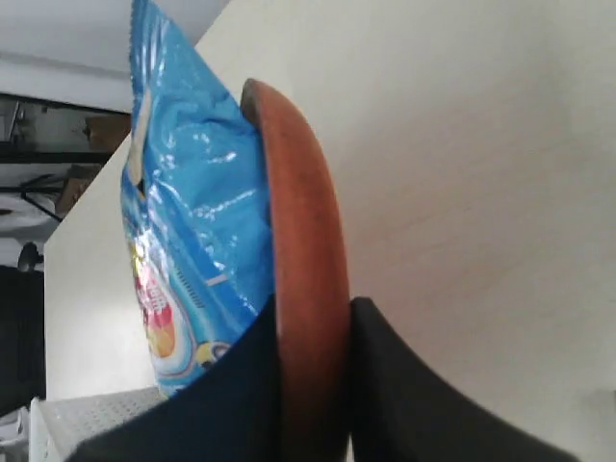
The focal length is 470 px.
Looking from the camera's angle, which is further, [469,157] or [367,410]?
[469,157]

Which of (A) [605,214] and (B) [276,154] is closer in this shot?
(B) [276,154]

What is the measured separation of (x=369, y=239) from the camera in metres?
0.204

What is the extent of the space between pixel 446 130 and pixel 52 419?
0.338m

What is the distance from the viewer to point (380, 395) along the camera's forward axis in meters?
0.073

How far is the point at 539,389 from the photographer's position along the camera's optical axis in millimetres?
144

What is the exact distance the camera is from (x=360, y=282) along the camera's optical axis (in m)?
0.208

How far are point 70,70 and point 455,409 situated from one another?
103.4 cm

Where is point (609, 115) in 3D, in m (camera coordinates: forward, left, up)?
(0.131, -0.083, 0.026)

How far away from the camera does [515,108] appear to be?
0.502ft

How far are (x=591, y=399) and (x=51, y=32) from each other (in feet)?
3.048

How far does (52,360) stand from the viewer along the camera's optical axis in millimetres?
842

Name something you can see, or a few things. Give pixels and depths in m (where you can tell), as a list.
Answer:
- plate [305,280]: 0.092 m
- bag [189,231]

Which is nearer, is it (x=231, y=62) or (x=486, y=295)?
(x=486, y=295)

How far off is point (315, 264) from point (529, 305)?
0.288ft

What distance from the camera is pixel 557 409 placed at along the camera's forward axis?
0.457 feet

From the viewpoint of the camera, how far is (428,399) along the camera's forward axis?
0.072 metres

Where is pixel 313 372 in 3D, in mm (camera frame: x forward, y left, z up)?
(88, -1, -30)
